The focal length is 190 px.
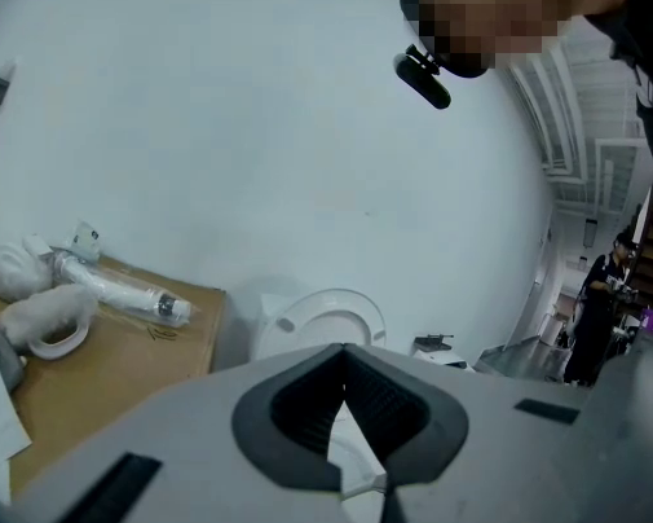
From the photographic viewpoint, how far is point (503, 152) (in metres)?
0.96

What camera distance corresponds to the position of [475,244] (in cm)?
99.7

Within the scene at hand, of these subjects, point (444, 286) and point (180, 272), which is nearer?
point (180, 272)

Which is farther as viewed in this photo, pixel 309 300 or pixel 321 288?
pixel 321 288

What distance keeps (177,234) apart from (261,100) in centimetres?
46.4

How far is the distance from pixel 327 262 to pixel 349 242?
0.10 m

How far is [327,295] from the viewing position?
17.72 inches

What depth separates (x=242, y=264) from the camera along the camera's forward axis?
573 millimetres

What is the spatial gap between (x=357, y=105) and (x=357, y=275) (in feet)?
2.04

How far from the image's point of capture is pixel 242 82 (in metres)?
0.42

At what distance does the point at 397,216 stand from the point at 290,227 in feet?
1.39

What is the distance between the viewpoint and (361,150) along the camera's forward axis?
613 millimetres

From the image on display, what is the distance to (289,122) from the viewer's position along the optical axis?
0.51m

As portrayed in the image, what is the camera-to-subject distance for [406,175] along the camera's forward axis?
0.70m

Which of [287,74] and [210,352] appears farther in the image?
[287,74]

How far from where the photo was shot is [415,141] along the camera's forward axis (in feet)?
2.23

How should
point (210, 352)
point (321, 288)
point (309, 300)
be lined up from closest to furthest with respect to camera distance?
1. point (210, 352)
2. point (309, 300)
3. point (321, 288)

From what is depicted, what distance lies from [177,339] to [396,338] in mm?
898

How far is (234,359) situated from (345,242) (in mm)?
582

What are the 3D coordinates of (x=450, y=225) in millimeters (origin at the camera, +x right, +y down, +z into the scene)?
(627, -176, 869)

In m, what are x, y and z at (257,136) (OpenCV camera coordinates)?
(-0.204, -0.361, 0.491)

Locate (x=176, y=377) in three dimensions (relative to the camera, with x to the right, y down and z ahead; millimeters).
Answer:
(-241, 188, 248)

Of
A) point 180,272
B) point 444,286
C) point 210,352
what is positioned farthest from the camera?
point 444,286
